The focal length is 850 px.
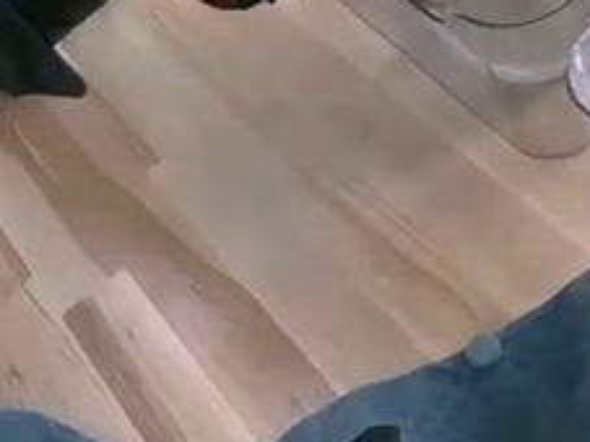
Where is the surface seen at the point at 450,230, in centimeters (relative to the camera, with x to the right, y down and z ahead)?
(8.2, 0.5, 43.8)

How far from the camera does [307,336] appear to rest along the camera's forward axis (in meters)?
0.438

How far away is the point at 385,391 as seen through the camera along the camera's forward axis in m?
0.390

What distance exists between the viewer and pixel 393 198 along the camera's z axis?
463mm

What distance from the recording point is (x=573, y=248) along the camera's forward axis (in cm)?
40.4

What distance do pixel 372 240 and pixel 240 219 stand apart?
8.4cm

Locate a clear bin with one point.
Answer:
[497,37]

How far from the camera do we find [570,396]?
1.085ft

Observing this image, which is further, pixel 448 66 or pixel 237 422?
pixel 448 66

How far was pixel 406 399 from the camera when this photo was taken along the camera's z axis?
383 mm

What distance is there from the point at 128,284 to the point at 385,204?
0.504ft

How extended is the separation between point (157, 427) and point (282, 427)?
0.069m

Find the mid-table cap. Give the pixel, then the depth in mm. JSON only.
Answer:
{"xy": [565, 417], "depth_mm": 327}

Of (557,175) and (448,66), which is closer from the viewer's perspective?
(557,175)

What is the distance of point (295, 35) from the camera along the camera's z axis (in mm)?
562

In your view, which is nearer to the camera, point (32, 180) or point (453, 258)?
point (453, 258)

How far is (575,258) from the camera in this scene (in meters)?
0.400

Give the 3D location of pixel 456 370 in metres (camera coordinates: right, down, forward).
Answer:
(0.075, 0.070, 0.386)

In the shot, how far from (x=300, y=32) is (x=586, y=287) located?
11.29 inches
